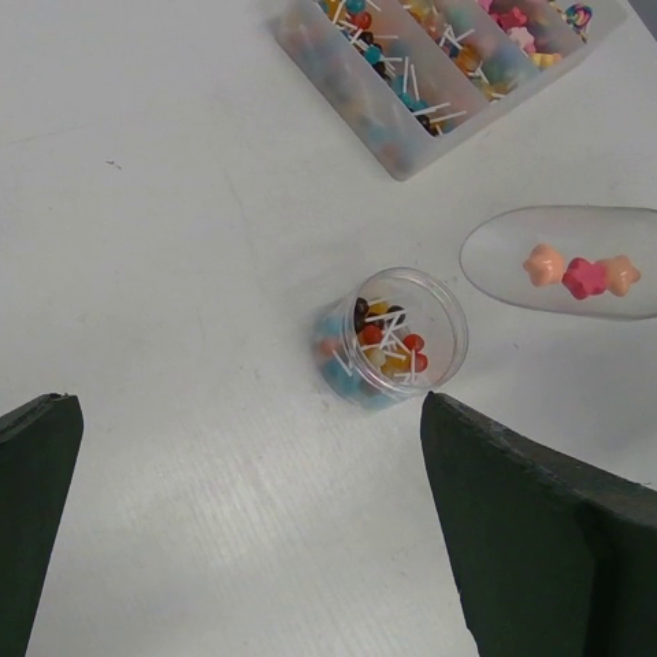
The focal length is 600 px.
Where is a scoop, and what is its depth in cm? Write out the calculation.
Location: (613, 263)
Opposite edges: (641, 317), (644, 208)
Size in pixels = sqrt((644 - 641)**2 + (317 - 208)**2) = 109 px
Physical size ~ 5.7 cm
Distance = focal length * physical size / size in pixels = 600 * 5.7 / 109 = 31.4 cm
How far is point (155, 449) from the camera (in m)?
0.373
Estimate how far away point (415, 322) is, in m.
0.399
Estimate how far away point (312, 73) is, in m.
0.493
